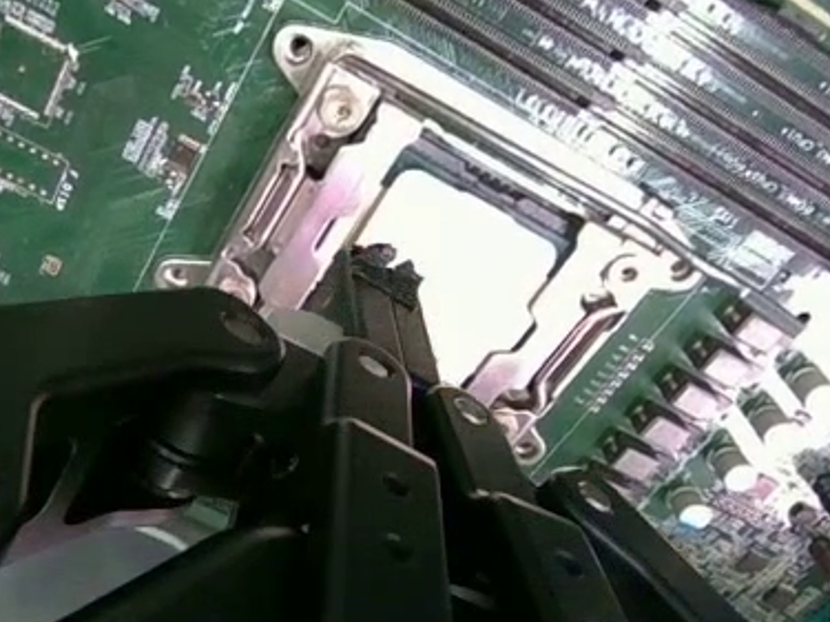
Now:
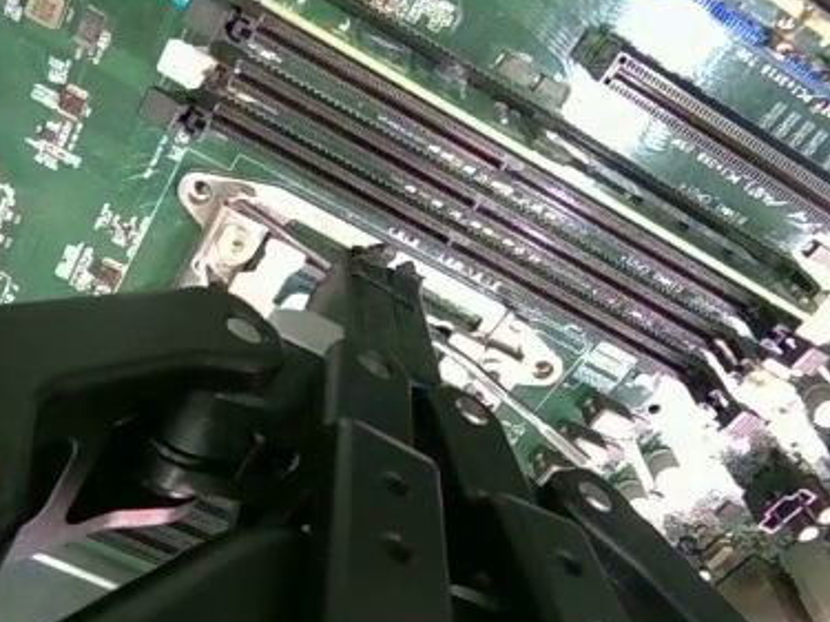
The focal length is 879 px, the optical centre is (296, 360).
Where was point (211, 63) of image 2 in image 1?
out of view
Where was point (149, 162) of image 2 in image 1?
[240, 13]
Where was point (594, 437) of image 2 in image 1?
[734, 351]
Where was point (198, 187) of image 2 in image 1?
[295, 45]
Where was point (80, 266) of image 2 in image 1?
[152, 146]
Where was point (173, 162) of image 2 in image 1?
[269, 13]
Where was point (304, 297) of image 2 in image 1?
[418, 175]
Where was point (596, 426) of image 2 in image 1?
[742, 335]
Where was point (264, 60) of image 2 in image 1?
out of view
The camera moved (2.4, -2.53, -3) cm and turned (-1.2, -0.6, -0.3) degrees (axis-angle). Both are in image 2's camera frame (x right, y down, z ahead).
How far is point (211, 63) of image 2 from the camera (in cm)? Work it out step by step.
Same point in image 1: out of view, so can't triangulate
Depth ≈ 16.6 cm
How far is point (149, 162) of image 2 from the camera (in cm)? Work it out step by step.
Same point in image 1: (240, 13)
Lens distortion: small
With the camera's turn undone = (240, 13) rotated by (1.2, 0.6, 0.3) degrees = (251, -9)
Shift in y = -9 - 162 = -171 px
Pixels from centre = -9 - 360 = -369 px
Depth = (focal length * move down - pixels from centre * move ahead) / shift = (879 * (-2.53) - (-369) * (-3)) / (-171) = (-2223.87 - 1107) / (-171) = -3330.87 / (-171) = 19.5 cm
